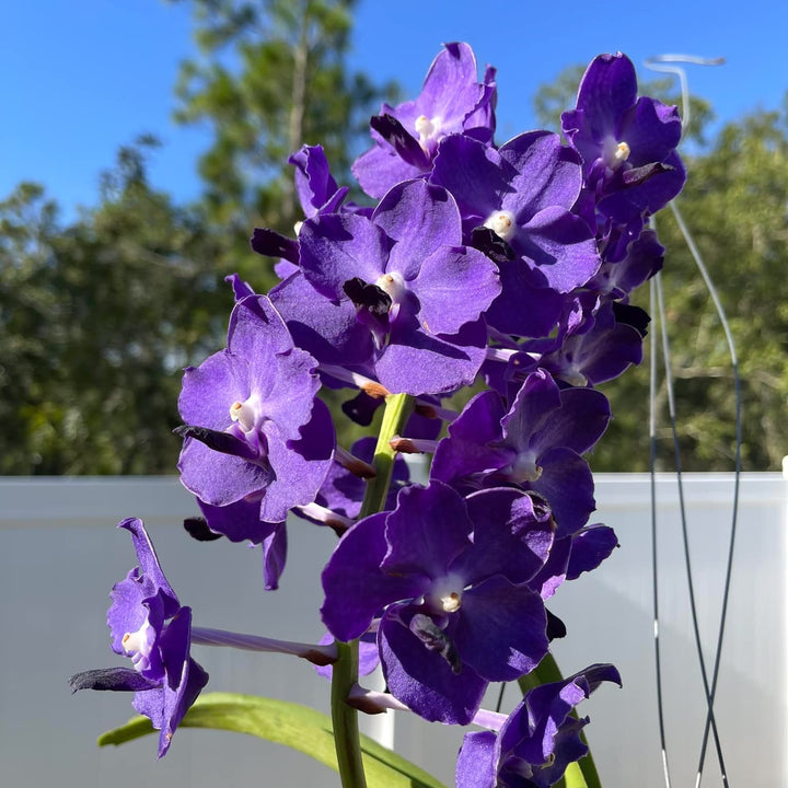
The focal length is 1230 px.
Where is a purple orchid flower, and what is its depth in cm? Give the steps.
Position in the image: (444, 593)
Edges: (414, 709), (473, 495)
Size in pixels = √((473 - 414)² + (709 - 495)²) = 222 px
Real size ≈ 5.7 cm
Distance from the camera = focal length · real size / size in pixels = 1230 · 5.7 / 222 = 31.6 cm
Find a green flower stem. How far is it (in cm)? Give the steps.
Position in the image: (351, 650)
Edges: (342, 781), (394, 394)
Size in pixels = √((394 - 342)² + (781 - 394)²) = 390 px
Real size ≈ 10.7 cm
Distance from the camera = focal length · real size / size in pixels = 1230 · 10.7 / 390 = 33.7 cm
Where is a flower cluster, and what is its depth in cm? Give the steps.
Position in the image: (426, 339)
Edges: (393, 700), (595, 60)
Size in pixels = √((595 - 393)² + (700 - 60)²) = 671 px
Real size ≈ 18.2 cm
Distance from the camera = focal length · real size / size in pixels = 1230 · 18.2 / 671 = 33.4 cm
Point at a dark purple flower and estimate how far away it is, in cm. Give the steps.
Position in the image: (150, 645)
Edges: (135, 518), (161, 756)
Size in pixels = √((161 - 135)² + (756 - 518)²) = 239 px
Real size ≈ 6.3 cm
Distance from the camera = focal length · real size / size in pixels = 1230 · 6.3 / 239 = 32.4 cm
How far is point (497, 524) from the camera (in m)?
0.32
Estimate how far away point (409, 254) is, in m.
0.34
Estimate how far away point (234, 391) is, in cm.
34.3
